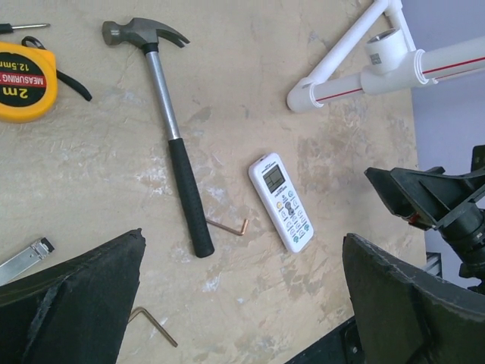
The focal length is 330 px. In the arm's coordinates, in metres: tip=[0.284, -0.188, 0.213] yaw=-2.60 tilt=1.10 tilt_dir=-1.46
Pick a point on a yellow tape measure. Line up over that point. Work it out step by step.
Yellow tape measure: at (9, 76)
Going straight down, the gripper lands at: (114, 227)
Error right in the picture ≈ -0.086 m
Error up in the picture ≈ 0.111 m
Picture right, in the arm's axes = (cos(yaw), sin(yaw)) = (cos(-2.60), sin(-2.60)) = (-0.857, -0.516)
Picture up, in the arm's axes = (-sin(yaw), cos(yaw)) = (0.516, -0.857)
Move = error right · picture right + error up · picture up = -0.086 · (-0.857, -0.516) + 0.111 · (0.516, -0.857) = (0.131, -0.051) m
Target = tip + move = (0.284, -0.188) + (0.131, -0.051) = (0.415, -0.239) m
Distance to move = √(0.131² + (-0.051)²) = 0.141 m
Lined up already (within 0.02 m)? 0.141 ≥ 0.02, so no
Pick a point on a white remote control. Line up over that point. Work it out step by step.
White remote control: at (268, 174)
Going straight down, the gripper lands at: (114, 227)
Error right in the picture ≈ 0.171 m
Error up in the picture ≈ 0.063 m
Picture right, in the arm's axes = (cos(yaw), sin(yaw)) = (cos(-2.60), sin(-2.60)) = (-0.857, -0.516)
Picture up, in the arm's axes = (-sin(yaw), cos(yaw)) = (0.516, -0.857)
Move = error right · picture right + error up · picture up = 0.171 · (-0.857, -0.516) + 0.063 · (0.516, -0.857) = (-0.114, -0.142) m
Target = tip + move = (0.284, -0.188) + (-0.114, -0.142) = (0.170, -0.330) m
Distance to move = √((-0.114)² + (-0.142)²) = 0.182 m
Lined up already (within 0.02 m)? 0.182 ≥ 0.02, so no
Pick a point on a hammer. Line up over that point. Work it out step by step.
Hammer: at (141, 33)
Going straight down, the gripper lands at: (114, 227)
Error right in the picture ≈ 0.008 m
Error up in the picture ≈ 0.180 m
Picture right, in the arm's axes = (cos(yaw), sin(yaw)) = (cos(-2.60), sin(-2.60)) = (-0.857, -0.516)
Picture up, in the arm's axes = (-sin(yaw), cos(yaw)) = (0.516, -0.857)
Move = error right · picture right + error up · picture up = 0.008 · (-0.857, -0.516) + 0.180 · (0.516, -0.857) = (0.086, -0.158) m
Target = tip + move = (0.284, -0.188) + (0.086, -0.158) = (0.370, -0.346) m
Distance to move = √(0.086² + (-0.158)²) = 0.180 m
Lined up already (within 0.02 m)? 0.180 ≥ 0.02, so no
